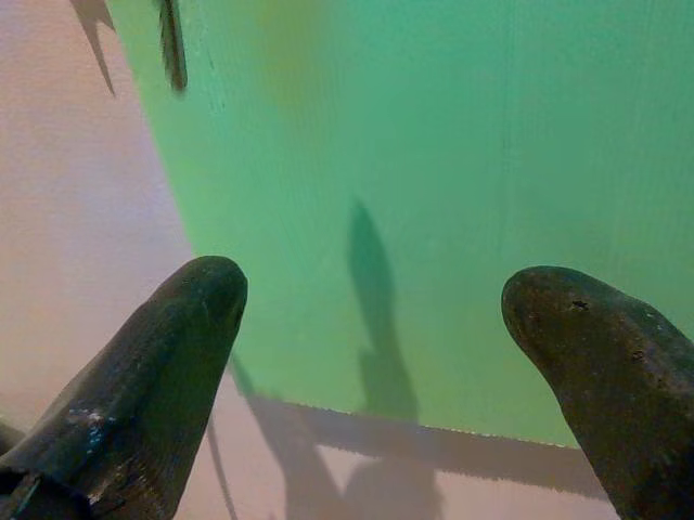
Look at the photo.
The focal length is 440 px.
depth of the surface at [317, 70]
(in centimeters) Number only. 19.5
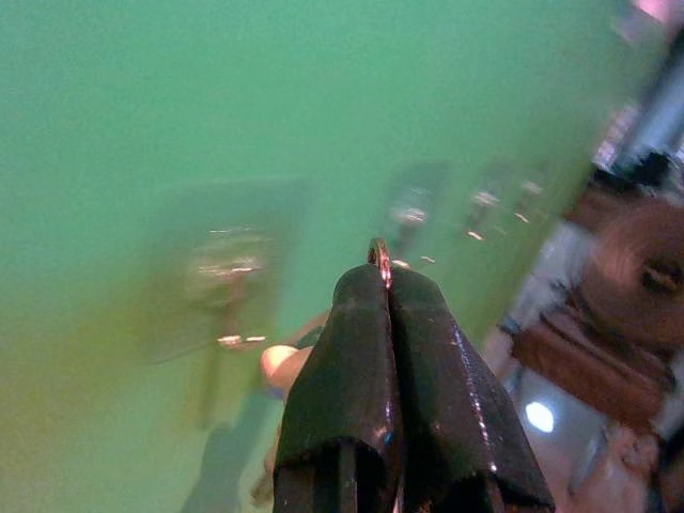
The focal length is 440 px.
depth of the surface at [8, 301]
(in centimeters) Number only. 9.9
